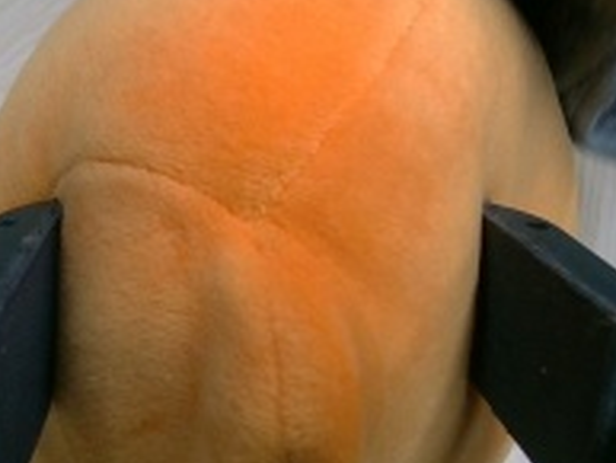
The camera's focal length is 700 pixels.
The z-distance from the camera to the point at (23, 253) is 7.5 cm.
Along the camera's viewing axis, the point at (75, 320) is 8.2 cm out.
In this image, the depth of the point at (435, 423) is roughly 9.1 cm.
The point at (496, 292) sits 9.2 cm from the camera.
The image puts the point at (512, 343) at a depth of 8.9 cm.
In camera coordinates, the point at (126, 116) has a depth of 7.8 cm.
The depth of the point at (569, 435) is 7.9 cm.
